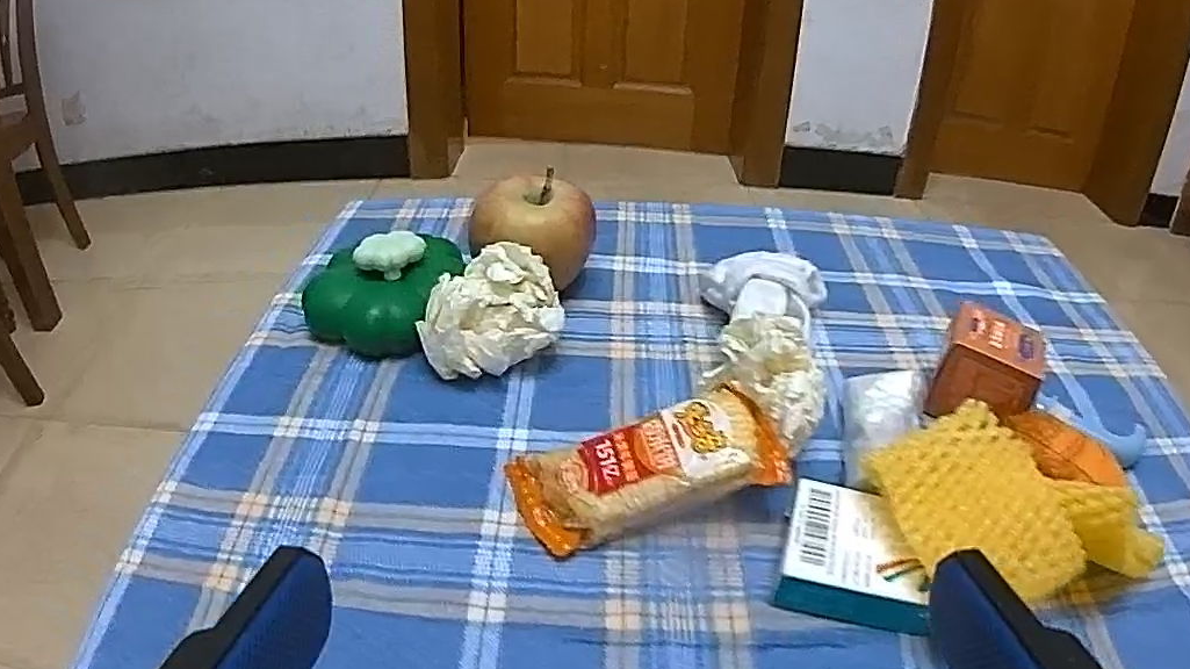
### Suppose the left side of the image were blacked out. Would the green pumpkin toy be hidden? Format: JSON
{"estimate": "yes"}

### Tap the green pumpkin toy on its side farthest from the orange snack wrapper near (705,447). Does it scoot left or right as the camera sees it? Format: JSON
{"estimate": "right"}

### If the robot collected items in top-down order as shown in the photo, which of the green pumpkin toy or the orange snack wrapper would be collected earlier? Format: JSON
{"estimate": "the green pumpkin toy"}

